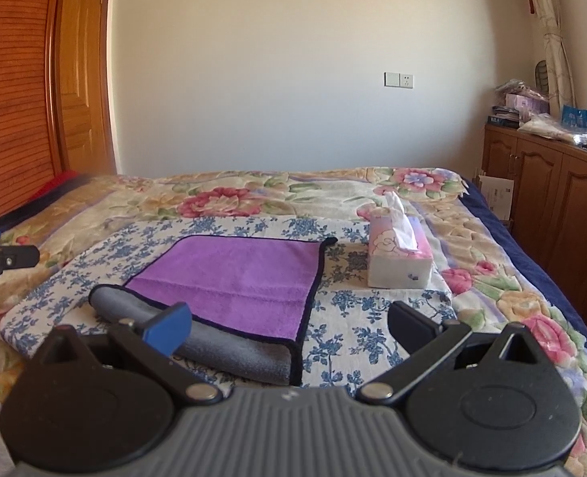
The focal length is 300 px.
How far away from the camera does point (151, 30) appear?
4.815 feet

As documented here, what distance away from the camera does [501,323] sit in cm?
34.9

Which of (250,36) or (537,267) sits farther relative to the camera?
(250,36)

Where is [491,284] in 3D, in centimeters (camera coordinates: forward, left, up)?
(43.6, -34.8, -8.2)

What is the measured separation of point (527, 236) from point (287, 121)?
147.5 cm

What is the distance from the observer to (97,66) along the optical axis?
146.6 centimetres

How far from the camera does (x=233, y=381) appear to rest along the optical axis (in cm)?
26.7

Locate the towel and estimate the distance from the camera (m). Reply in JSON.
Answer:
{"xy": [241, 280], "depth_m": 0.430}

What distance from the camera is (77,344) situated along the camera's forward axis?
6.3 cm

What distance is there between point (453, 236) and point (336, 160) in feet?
4.060

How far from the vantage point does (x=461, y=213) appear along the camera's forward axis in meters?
0.713

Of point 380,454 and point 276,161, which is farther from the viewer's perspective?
point 276,161

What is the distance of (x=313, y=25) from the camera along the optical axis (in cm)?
140.5

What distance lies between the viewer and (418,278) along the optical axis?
1.275 feet

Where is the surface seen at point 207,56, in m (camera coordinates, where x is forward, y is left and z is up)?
(1.545, 0.534, 1.124)

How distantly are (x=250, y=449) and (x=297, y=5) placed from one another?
1920 mm

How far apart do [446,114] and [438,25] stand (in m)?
0.574

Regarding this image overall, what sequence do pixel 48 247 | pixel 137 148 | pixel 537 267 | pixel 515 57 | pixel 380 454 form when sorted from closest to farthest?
pixel 380 454
pixel 537 267
pixel 48 247
pixel 515 57
pixel 137 148
